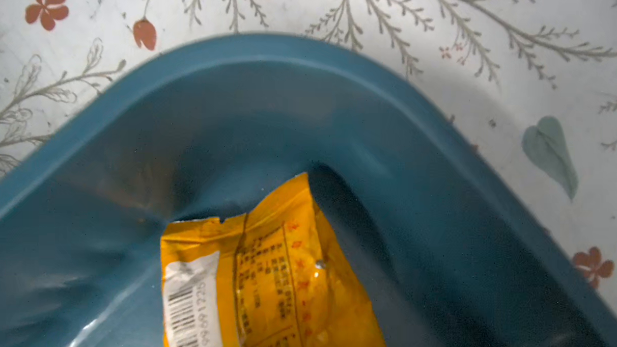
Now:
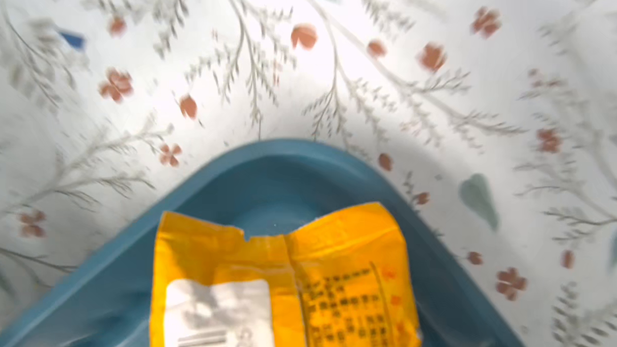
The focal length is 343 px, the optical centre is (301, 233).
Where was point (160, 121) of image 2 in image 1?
[107, 54]
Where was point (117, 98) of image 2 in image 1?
[49, 24]
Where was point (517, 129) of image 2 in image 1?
[608, 50]
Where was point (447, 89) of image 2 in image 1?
out of view
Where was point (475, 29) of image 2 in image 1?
out of view
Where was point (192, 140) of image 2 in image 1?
hidden
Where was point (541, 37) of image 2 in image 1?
out of view
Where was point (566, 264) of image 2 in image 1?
out of view
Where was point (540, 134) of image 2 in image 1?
out of view
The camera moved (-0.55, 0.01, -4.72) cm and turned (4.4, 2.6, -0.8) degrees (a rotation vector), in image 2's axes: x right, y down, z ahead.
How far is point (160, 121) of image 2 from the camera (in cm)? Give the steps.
Match in image 1: (107, 54)
Lens distortion: small, but non-square pixels can throw off triangulation
Estimated depth ≈ 18.0 cm
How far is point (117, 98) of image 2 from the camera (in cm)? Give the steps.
Match in image 1: (49, 24)
Lens distortion: small, but non-square pixels can throw off triangulation
Estimated depth ≈ 17.9 cm
